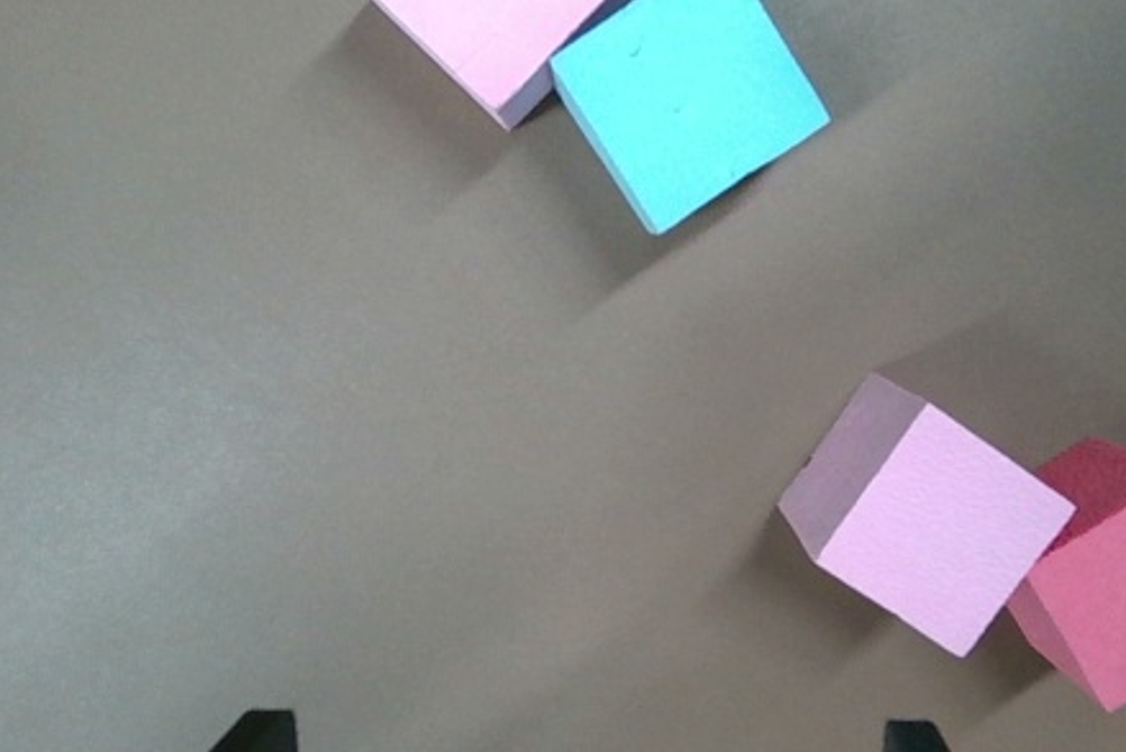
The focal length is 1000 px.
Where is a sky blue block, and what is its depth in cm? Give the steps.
Pixel: (688, 93)
Opposite edges: (596, 151), (775, 31)
Size in the image = sqrt((775 - 596)^2 + (151 - 31)^2) = 216 px
Real size: about 6.1 cm
Depth = focal length * real size / size in the image = 1000 * 6.1 / 216 = 28.2 cm
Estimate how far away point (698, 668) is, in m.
0.374
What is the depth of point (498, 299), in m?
0.349
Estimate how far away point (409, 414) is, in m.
0.353
